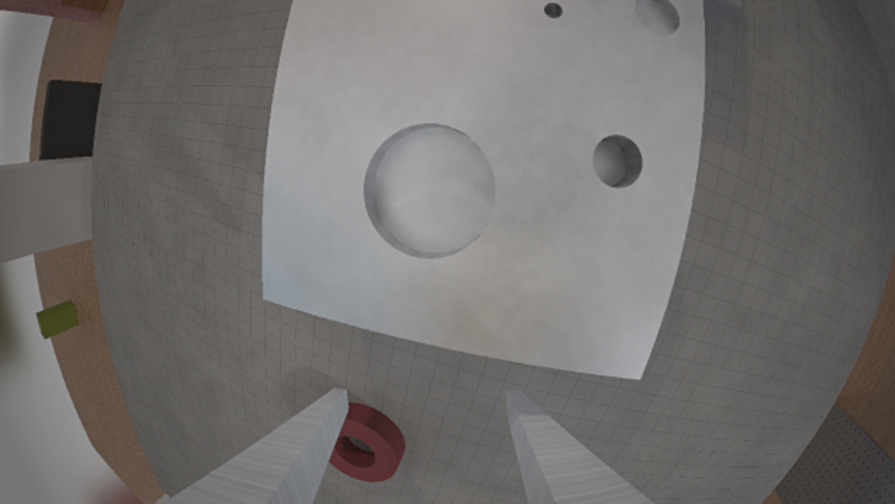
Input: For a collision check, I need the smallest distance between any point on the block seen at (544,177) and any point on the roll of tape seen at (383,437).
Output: Approx. 0.104 m.
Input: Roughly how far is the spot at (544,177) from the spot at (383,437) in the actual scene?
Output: Approx. 0.191 m.
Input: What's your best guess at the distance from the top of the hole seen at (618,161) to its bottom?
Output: Approx. 0.016 m.
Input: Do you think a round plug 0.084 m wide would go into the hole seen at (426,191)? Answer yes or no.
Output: No.
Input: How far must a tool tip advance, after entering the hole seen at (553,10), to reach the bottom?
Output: Approx. 0.007 m.
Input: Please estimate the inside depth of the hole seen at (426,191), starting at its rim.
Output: Approx. 0.008 m.
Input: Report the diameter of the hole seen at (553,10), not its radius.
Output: Approx. 0.006 m.
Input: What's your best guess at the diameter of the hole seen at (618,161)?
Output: Approx. 0.016 m.
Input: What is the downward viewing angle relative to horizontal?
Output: Approx. 74°.
